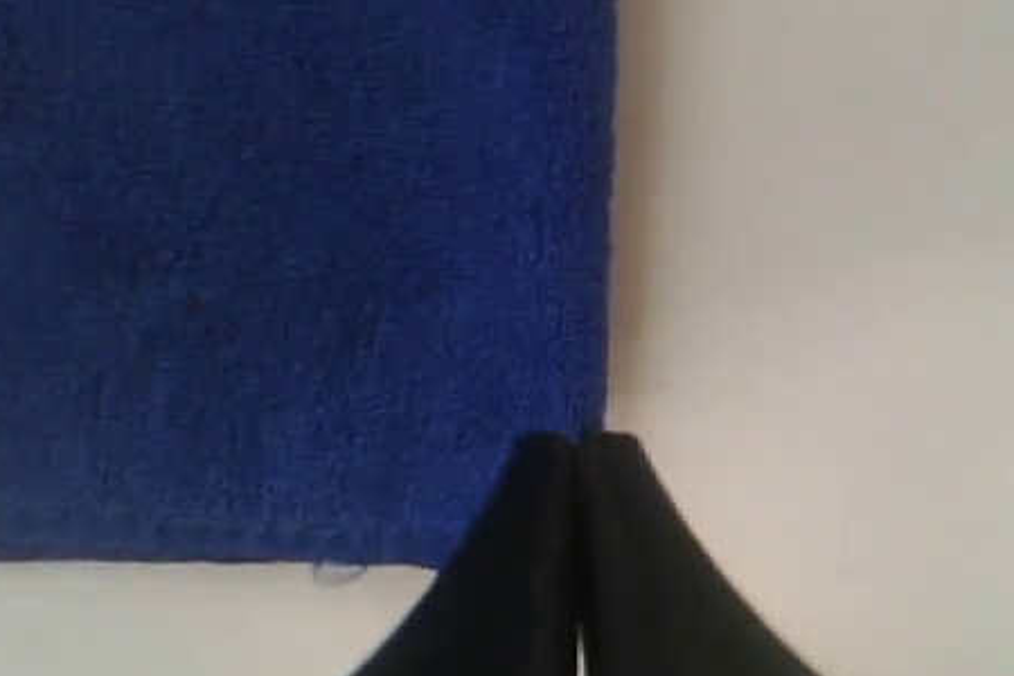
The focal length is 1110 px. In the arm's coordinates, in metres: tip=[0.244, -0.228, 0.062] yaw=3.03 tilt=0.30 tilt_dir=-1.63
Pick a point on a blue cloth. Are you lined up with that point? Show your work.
Blue cloth: pixel (233, 14)
Where the gripper would land: (577, 427)
Offset right in the image ≈ -0.050 m
Offset up in the image ≈ 0.058 m
Image right, in the arm's axes = (cos(yaw), sin(yaw)) = (cos(3.03), sin(3.03)) = (-0.994, 0.111)
Image up, in the arm's axes = (-sin(yaw), cos(yaw)) = (-0.111, -0.994)
Move = offset right × image right + offset up × image up = -0.050 × (-0.994, 0.111) + 0.058 × (-0.111, -0.994) = (0.043, -0.063) m
New position = tip + move = (0.244, -0.228) + (0.043, -0.063) = (0.287, -0.291) m
Length of the move = √(0.043² + (-0.063)²) = 0.076 m
Lined up (within 0.02 m)? 0.076 ≥ 0.02, so no
